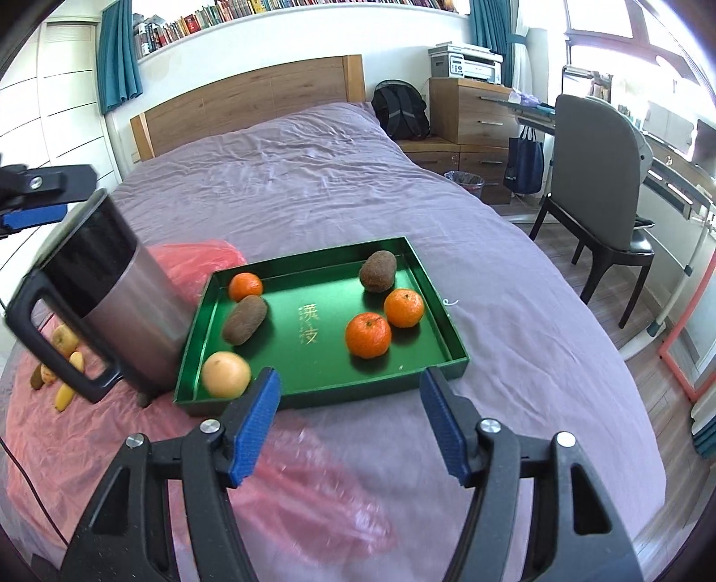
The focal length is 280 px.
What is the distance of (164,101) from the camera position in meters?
1.117

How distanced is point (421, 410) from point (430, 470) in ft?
0.191

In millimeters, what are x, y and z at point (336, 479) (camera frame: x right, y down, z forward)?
(-10, 142, 186)

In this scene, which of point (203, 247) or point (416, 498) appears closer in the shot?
point (416, 498)

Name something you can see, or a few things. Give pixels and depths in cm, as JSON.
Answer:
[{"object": "pale yellow round fruit", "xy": [227, 374], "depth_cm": 24.8}, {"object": "steel kettle", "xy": [120, 304], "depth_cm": 20.6}]

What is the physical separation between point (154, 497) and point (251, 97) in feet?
6.040

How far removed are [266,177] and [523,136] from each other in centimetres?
143.2

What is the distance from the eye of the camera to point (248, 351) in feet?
1.007

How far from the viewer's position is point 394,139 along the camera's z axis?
4.618 ft

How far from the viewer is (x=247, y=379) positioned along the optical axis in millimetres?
262

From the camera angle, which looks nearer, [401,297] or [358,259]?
[401,297]

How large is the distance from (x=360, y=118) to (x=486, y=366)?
1.391 metres

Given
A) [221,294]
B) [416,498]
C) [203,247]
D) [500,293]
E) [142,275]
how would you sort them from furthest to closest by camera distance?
[203,247], [221,294], [500,293], [142,275], [416,498]

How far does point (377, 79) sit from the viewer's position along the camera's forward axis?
132.3cm

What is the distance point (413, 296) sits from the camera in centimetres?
29.8

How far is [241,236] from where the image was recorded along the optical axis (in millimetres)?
505

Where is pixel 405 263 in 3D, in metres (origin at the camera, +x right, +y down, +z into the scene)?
(0.081, -0.054, 0.394)

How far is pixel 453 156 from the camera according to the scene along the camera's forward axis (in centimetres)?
139.0
